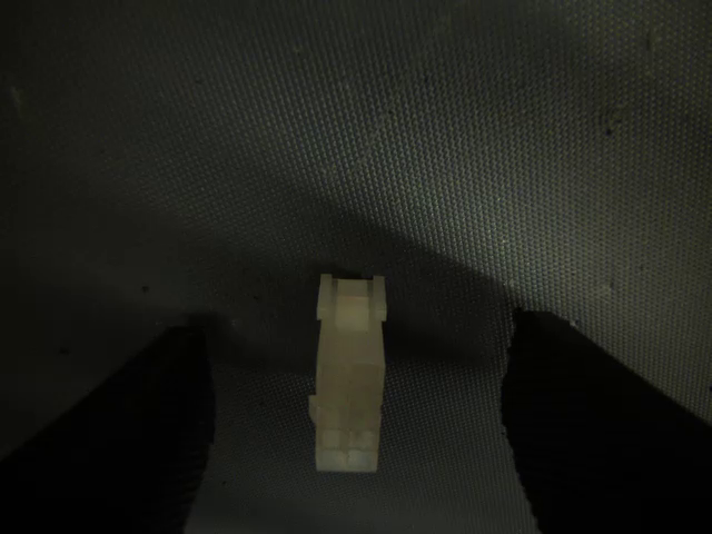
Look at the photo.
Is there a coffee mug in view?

No, there isn't.

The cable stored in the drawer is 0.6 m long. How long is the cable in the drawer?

0.6 m

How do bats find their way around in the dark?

Many bats use echolocation, making high-pitched sounds and listening for the echoes.

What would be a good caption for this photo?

Pale plastic part between dark gripper fingers

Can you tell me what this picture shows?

A small, pale plastic piece that looks like a connector housing lies on a dim, woven-textured surface between two dark gripper fingers.

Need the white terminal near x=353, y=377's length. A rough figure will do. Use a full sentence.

The longest measurement of the white terminal near x=353, y=377 is around 3 centimetres.

